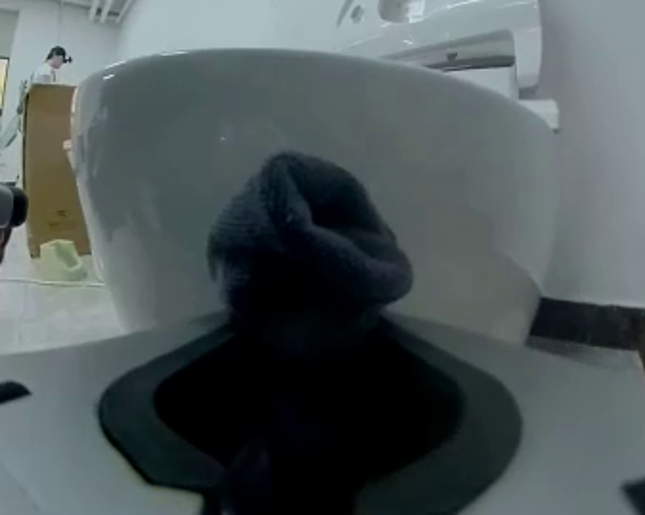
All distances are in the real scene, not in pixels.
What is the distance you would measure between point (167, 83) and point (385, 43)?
465 mm

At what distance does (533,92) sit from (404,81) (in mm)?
345

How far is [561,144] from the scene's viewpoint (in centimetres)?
43.8

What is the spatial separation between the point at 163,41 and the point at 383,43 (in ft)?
6.936

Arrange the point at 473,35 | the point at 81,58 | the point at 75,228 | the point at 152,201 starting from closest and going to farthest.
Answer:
the point at 152,201 → the point at 473,35 → the point at 75,228 → the point at 81,58

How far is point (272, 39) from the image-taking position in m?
0.864

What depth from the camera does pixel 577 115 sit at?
0.403m

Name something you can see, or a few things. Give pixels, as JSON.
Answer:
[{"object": "dark blue knitted cloth", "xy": [307, 236]}]

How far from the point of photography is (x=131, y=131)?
108 mm

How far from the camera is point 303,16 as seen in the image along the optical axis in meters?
0.750

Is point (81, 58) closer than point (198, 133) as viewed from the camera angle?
No

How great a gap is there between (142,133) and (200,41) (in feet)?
5.531

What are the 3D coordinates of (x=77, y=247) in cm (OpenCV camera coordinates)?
(-92.3, 1.9, 91.8)

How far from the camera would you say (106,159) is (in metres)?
0.118

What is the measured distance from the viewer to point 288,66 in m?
0.102

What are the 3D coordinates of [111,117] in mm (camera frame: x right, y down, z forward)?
(-102, -61, 107)

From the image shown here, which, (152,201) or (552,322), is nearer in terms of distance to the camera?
(152,201)

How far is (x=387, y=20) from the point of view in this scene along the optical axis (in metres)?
0.431
